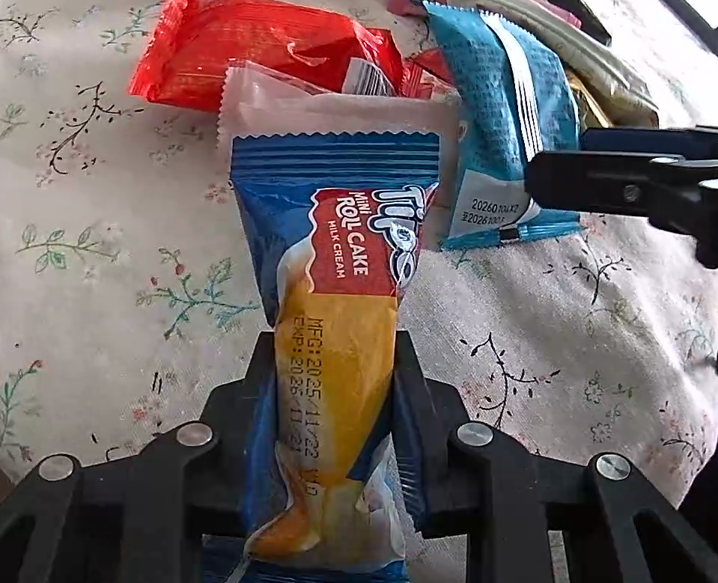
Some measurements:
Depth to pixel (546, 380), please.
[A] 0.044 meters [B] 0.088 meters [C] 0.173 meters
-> C
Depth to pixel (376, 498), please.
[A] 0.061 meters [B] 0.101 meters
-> B
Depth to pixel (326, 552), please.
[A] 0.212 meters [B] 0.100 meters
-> B
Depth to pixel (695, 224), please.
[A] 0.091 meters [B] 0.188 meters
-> A
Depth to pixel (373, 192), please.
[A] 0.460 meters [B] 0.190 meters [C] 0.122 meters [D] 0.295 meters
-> C
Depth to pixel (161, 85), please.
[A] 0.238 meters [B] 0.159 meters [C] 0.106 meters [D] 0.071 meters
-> B
